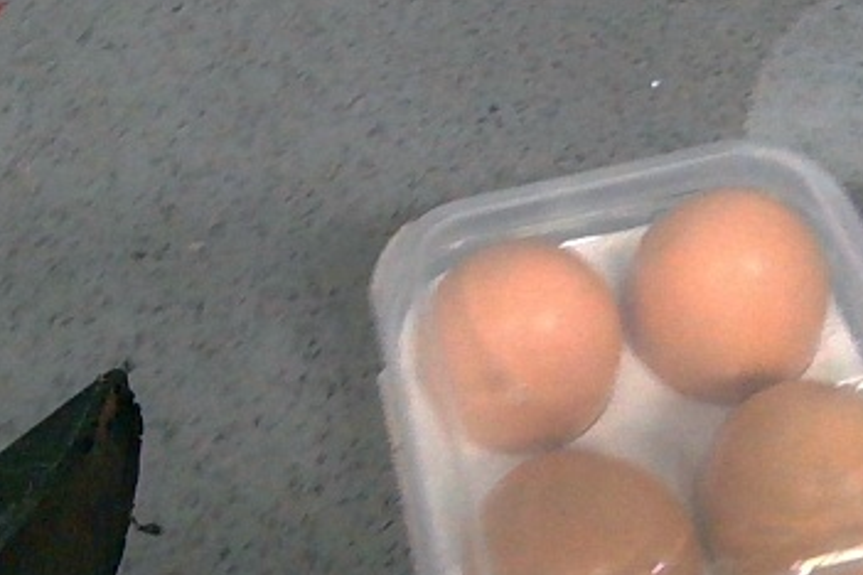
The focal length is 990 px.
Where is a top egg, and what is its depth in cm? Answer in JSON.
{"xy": [729, 291], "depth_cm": 19.3}
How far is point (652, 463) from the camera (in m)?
0.187
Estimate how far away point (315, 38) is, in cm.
31.6
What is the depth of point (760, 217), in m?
0.195
